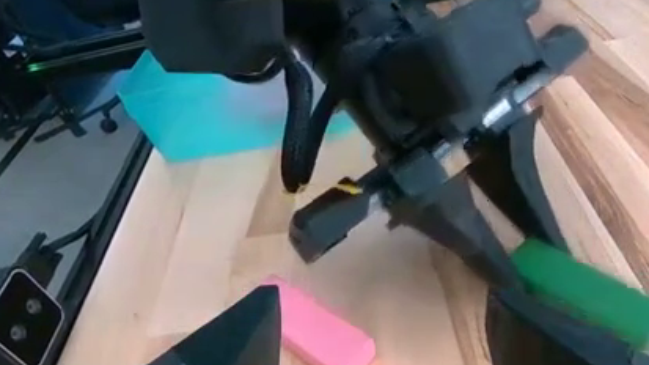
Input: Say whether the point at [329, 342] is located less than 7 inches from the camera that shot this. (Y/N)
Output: N
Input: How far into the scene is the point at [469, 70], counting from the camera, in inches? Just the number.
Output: 7.6
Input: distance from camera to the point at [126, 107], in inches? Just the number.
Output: 15.8
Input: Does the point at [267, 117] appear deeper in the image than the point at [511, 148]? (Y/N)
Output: Y
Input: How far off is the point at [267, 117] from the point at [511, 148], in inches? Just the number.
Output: 8.2
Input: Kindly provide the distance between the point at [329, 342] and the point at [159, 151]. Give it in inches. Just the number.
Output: 10.9
